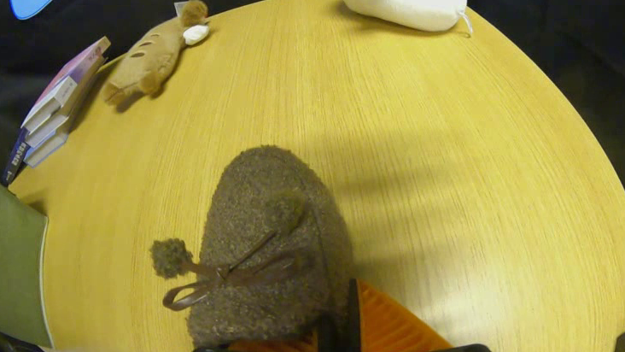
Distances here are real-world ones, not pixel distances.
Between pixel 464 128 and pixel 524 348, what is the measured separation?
0.207m

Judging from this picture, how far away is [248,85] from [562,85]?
0.737 metres

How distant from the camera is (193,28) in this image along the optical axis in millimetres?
393

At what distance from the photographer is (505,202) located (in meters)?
0.167

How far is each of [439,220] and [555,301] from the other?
11.8cm

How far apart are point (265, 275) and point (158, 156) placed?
239 millimetres

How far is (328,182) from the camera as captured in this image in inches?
8.40

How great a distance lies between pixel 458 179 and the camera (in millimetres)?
187

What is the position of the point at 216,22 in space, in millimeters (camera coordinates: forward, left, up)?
(457, 201, 346)

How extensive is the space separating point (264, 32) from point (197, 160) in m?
0.264

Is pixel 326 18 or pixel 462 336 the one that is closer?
pixel 462 336

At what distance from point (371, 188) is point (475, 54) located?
0.221m

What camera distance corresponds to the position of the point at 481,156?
0.190 metres

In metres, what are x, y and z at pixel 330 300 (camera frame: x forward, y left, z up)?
(0.110, -0.006, -0.061)

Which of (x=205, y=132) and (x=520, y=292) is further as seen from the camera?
(x=205, y=132)

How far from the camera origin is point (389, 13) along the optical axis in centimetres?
27.4

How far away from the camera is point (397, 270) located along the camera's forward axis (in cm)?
16.8

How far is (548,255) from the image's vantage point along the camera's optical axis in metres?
0.137

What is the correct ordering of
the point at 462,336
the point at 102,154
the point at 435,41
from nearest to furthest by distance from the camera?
the point at 462,336 < the point at 435,41 < the point at 102,154

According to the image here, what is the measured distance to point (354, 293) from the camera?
0.124 m

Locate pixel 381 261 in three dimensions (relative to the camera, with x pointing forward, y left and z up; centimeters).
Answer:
(17.4, -4.4, -6.5)

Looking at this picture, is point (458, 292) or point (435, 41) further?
point (435, 41)

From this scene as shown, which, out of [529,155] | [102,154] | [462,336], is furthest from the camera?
[102,154]
